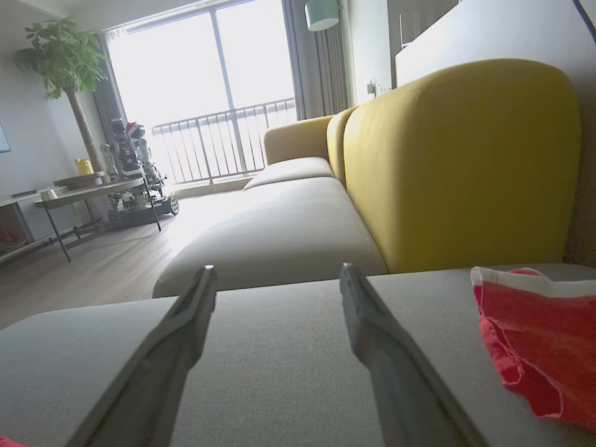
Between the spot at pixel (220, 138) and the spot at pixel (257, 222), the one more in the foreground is the spot at pixel (257, 222).
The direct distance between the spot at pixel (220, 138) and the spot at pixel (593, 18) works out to 3.898 metres.
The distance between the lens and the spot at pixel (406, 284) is 0.462 metres.
